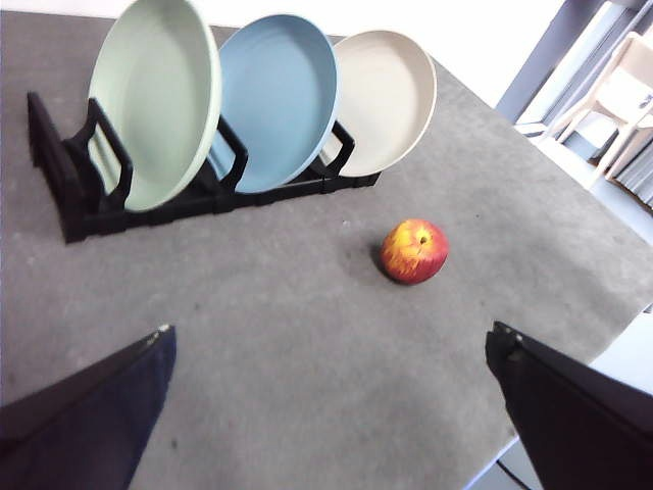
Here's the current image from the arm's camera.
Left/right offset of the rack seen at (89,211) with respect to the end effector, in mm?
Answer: Left: 225 millimeters.
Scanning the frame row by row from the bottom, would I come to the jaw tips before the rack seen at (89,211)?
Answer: Yes.
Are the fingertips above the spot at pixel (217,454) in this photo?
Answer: Yes.
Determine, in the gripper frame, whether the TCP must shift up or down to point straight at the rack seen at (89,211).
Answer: Down.
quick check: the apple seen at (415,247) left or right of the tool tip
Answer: Right.
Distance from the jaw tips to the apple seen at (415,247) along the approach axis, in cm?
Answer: 36.6 centimeters.
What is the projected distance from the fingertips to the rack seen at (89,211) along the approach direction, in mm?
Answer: 298 millimeters.
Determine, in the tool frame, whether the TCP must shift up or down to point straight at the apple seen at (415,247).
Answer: Down.
